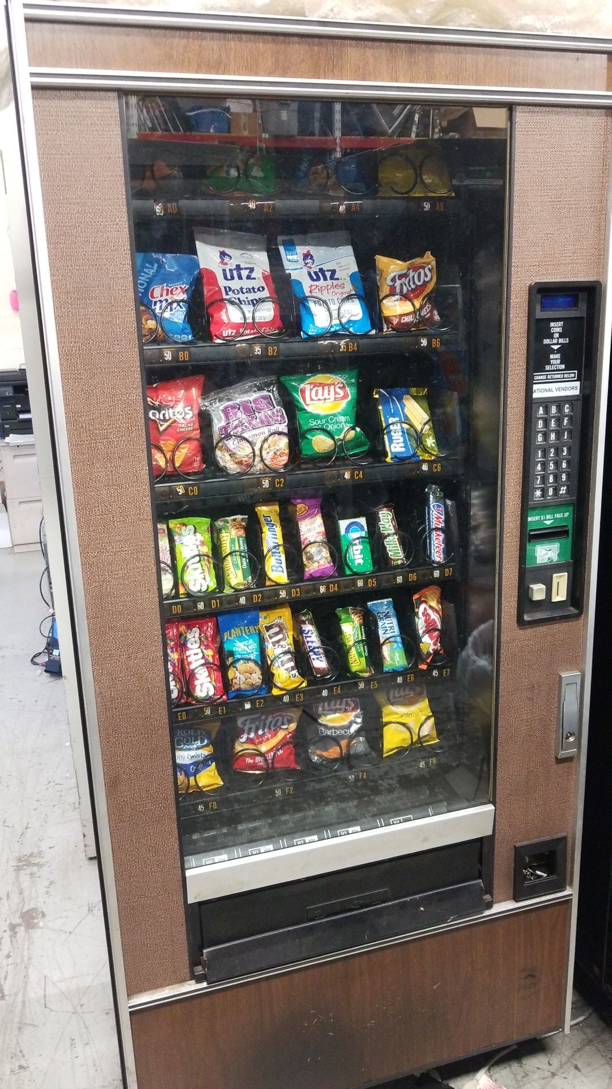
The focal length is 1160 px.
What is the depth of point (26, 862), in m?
2.73
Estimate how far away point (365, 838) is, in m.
1.91
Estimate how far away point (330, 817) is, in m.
2.00
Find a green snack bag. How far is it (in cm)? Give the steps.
Pixel: (327, 413)
Opposite edges: (314, 375), (341, 455)
Apparent size = √((341 - 314)² + (455 - 375)²) = 84 px
Actual size ≈ 15.1 cm
Depth = focal length × actual size / apparent size = 1160 × 15.1 / 84 = 208.5 cm
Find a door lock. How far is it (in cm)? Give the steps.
Pixel: (569, 714)
Opposite edges: (566, 759), (570, 673)
Apparent size = √((570 - 566)² + (759 - 673)²) = 86 px
Actual size ≈ 14.7 cm
Depth = focal length × actual size / apparent size = 1160 × 14.7 / 86 = 198.3 cm
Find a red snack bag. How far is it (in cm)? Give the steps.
Pixel: (175, 425)
Opposite edges: (173, 475), (177, 378)
Apparent size = √((177 - 173)² + (475 - 378)²) = 97 px
Actual size ≈ 16.3 cm
Depth = focal length × actual size / apparent size = 1160 × 16.3 / 97 = 194.9 cm
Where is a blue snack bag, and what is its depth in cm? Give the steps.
Pixel: (326, 283)
Opposite edges: (305, 234), (347, 333)
Apparent size = √((347 - 305)² + (333 - 234)²) = 108 px
Actual size ≈ 18.6 cm
Depth = focal length × actual size / apparent size = 1160 × 18.6 / 108 = 199.8 cm
